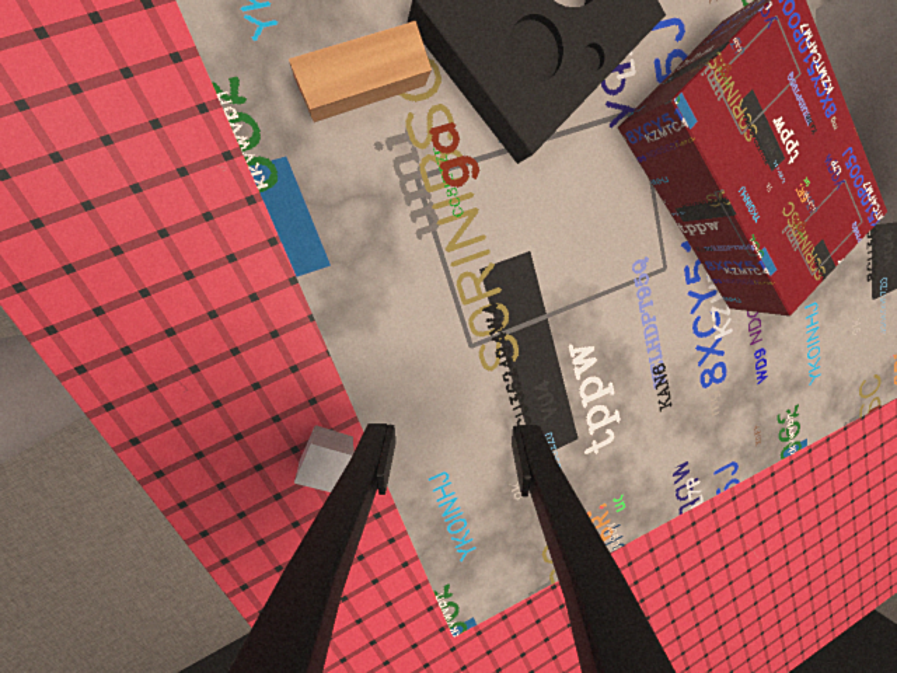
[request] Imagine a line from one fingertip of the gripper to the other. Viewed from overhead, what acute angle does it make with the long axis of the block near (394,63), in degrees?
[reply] 22°
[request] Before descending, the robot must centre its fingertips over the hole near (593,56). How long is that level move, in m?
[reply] 0.19 m
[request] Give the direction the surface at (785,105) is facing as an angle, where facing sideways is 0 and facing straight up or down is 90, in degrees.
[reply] 90°
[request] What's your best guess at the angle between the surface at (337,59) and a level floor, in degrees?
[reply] 0°
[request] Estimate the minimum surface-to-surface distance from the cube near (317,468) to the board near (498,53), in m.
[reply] 0.18 m
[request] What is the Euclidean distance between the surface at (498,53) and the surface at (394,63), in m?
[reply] 0.05 m
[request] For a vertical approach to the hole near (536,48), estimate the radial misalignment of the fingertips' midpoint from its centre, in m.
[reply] 0.17 m
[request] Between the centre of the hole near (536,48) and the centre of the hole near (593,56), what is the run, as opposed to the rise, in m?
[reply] 0.03 m
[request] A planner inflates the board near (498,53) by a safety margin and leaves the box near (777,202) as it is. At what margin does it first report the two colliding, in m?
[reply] 0.03 m
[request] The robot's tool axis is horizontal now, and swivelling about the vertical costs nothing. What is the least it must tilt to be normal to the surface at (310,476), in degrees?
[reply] 90°
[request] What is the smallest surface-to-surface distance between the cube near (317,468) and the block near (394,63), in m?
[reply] 0.15 m
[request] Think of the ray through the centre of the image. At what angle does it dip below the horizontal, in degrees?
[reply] 72°
